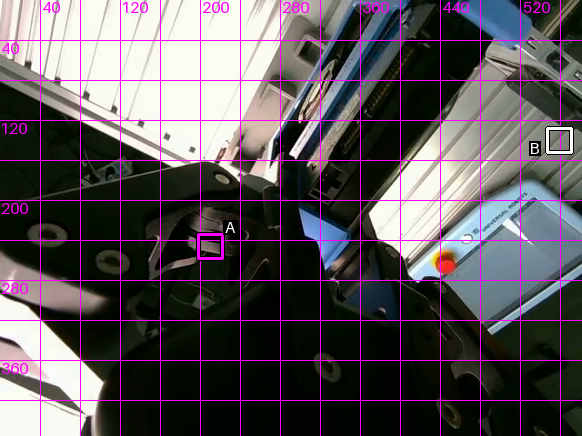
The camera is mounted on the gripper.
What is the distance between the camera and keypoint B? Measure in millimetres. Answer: 502 millimeters
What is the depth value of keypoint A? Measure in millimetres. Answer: 108 millimeters
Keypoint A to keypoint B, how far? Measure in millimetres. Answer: 576 millimeters
